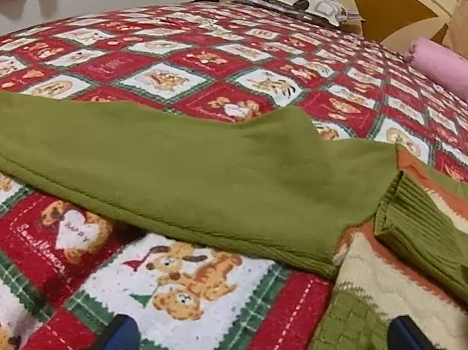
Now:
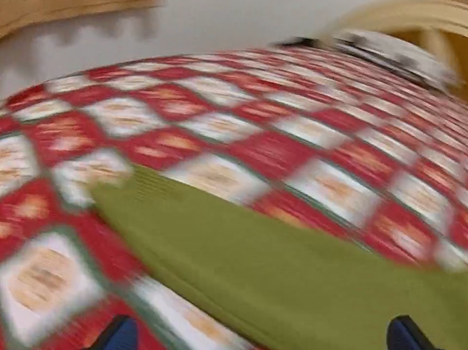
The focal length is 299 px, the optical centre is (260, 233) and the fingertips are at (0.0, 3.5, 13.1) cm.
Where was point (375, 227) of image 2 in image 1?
[198, 101]
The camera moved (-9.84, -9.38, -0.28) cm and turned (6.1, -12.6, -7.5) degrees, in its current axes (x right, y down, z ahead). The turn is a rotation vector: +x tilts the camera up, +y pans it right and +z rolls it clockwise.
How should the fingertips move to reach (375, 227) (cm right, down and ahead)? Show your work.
Match in image 1: (198, 101)
Lens distortion: too large to triangulate
Estimated depth ≈ 27.7 cm
Right of the camera ≈ 11.2 cm
Down from the camera ≈ -0.6 cm
Offset = (right, down, depth) − fingertips = (11.2, -0.6, 27.7) − (0.0, 3.5, 13.1) = (11.2, -4.1, 14.6) cm
Would closing now pinch that exact spot? no
